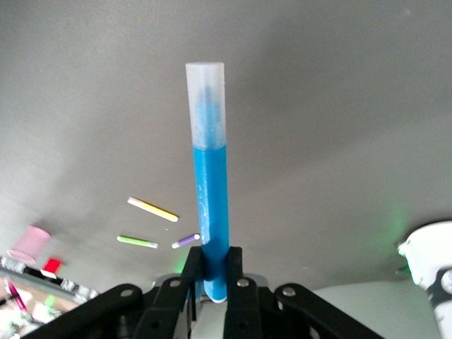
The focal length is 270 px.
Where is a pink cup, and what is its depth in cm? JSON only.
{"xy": [32, 243], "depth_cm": 96.7}
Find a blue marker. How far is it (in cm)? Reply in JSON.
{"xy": [205, 77], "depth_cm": 10.7}
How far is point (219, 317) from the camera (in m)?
1.151
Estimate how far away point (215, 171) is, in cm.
12.2
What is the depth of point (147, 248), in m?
0.922
